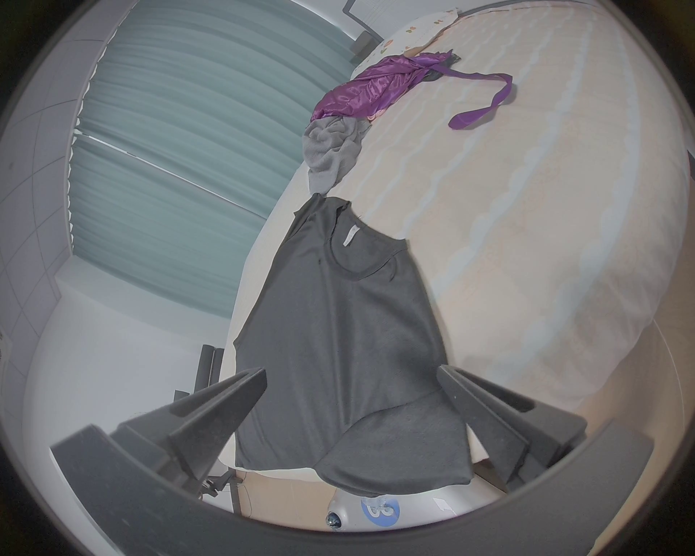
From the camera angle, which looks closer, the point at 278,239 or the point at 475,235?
the point at 475,235

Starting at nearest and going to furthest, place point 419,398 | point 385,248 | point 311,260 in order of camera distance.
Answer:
point 419,398, point 385,248, point 311,260

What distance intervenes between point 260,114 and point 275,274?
4.723 ft

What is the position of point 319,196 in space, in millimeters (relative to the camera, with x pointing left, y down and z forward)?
(62, -183, 398)

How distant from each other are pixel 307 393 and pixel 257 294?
0.493 m

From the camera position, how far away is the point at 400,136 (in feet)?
0.863

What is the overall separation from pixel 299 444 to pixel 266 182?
1.737m

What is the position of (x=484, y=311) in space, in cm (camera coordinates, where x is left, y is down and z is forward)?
(-9.0, 2.2, 10.5)

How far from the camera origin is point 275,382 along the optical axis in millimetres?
279

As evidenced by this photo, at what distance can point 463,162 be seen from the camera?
151mm

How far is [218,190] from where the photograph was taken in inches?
53.02

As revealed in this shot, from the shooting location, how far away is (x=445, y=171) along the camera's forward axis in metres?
0.168

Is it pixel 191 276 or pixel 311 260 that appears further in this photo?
pixel 191 276

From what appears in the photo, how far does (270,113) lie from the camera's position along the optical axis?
1080 mm

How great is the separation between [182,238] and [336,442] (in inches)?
87.90

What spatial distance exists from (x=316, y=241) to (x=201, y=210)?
1772 millimetres

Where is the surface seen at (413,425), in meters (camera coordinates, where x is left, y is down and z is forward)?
(-0.045, 0.098, 0.102)

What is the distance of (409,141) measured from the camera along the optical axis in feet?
0.776

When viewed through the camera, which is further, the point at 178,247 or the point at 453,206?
the point at 178,247

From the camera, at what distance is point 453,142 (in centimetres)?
16.8

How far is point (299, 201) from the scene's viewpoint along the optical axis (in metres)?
0.634

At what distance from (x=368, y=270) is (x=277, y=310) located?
0.258 meters

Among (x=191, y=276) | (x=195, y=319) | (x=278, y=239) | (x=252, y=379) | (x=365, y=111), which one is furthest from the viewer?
(x=195, y=319)
